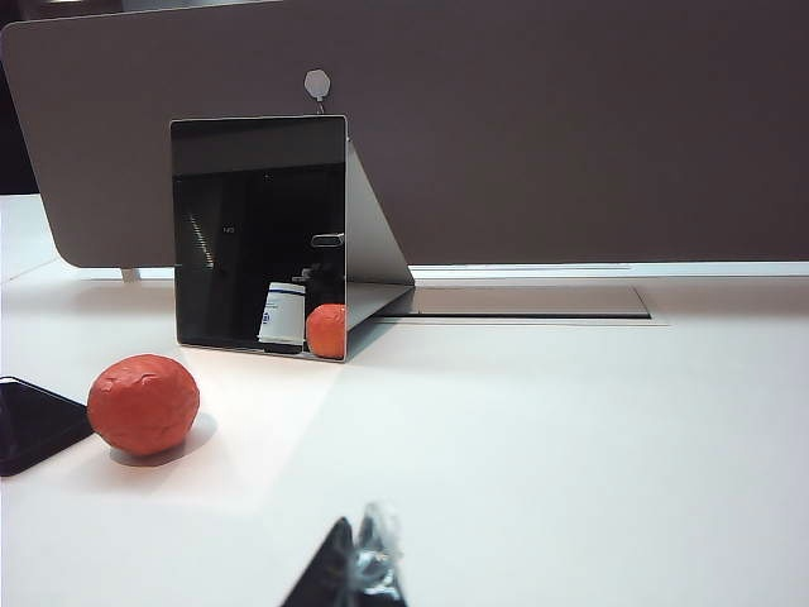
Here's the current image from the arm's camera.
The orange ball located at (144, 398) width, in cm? 7.2 cm or so.
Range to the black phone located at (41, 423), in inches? The camera is 18.1 in from the black phone located at (41, 423).
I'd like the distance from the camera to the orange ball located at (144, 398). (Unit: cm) Looks like 40.4 cm.
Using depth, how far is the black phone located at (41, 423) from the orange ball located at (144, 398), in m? It's about 0.126 m.
